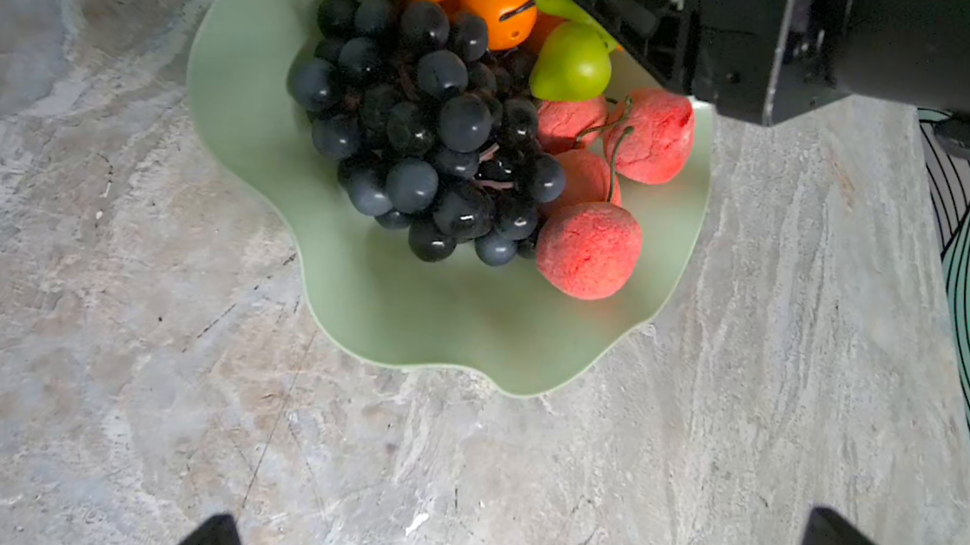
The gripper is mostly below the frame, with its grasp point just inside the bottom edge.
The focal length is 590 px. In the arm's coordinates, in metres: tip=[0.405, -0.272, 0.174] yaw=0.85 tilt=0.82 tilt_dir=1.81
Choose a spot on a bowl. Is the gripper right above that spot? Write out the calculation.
Bowl: at (261, 174)
Where the gripper would land: (299, 410)
Gap right in the picture ≈ -0.028 m
Gap up in the picture ≈ 0.074 m
Picture right, in the arm's axes = (cos(yaw), sin(yaw)) = (cos(0.85), sin(0.85)) = (0.660, 0.751)
Picture up, in the arm's axes = (-sin(yaw), cos(yaw)) = (-0.751, 0.660)
Move = gap right × picture right + gap up × picture up = -0.028 × (0.660, 0.751) + 0.074 × (-0.751, 0.660) = (-0.074, 0.028) m
New position = tip + move = (0.405, -0.272) + (-0.074, 0.028) = (0.331, -0.244) m
Length of the move = √((-0.074)² + 0.028²) = 0.079 m
Lined up (within 0.02 m)? 0.079 ≥ 0.02, so no
